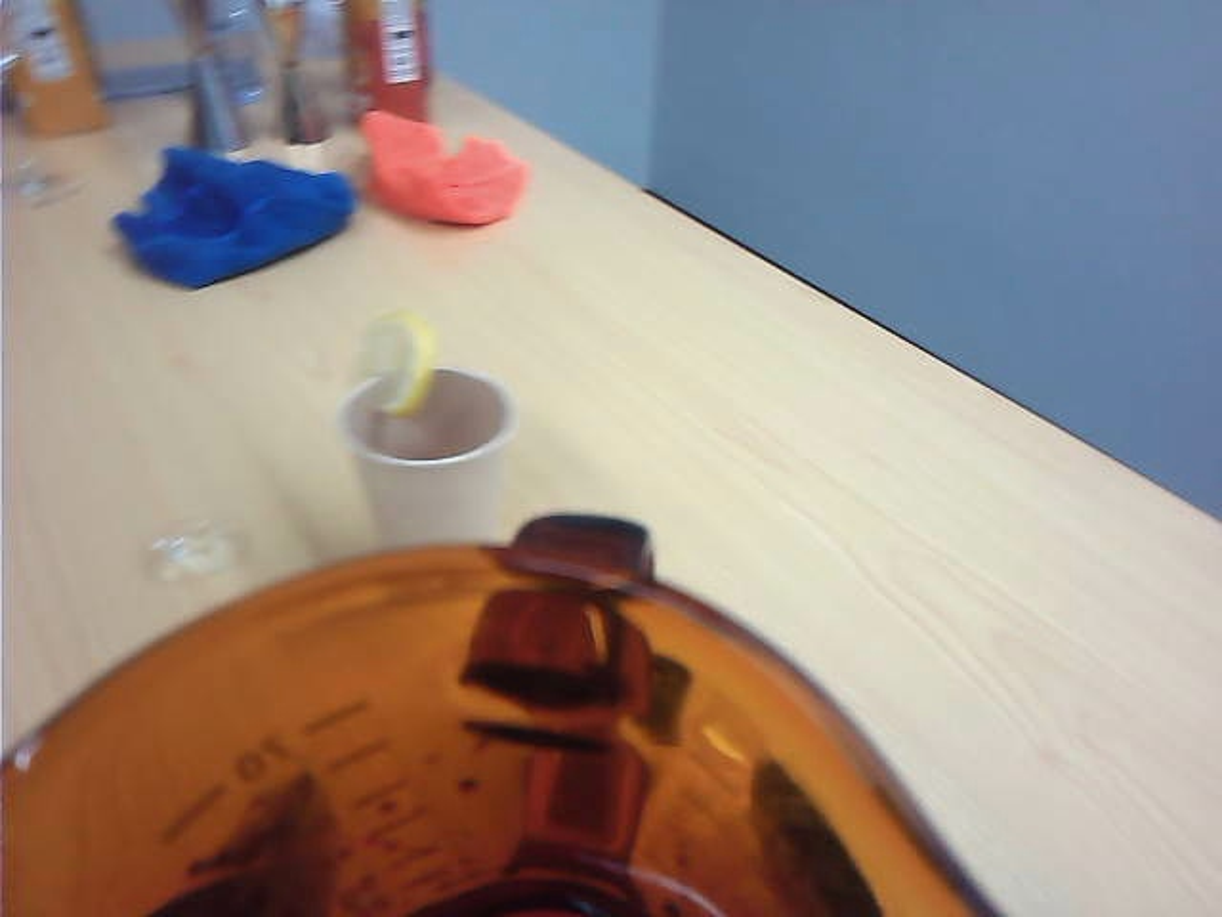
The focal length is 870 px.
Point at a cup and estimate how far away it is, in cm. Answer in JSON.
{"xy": [430, 467], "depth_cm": 35.7}
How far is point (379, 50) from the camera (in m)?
0.842
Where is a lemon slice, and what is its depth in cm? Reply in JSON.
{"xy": [401, 342], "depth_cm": 39.5}
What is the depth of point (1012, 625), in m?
0.439
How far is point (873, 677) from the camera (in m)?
0.407
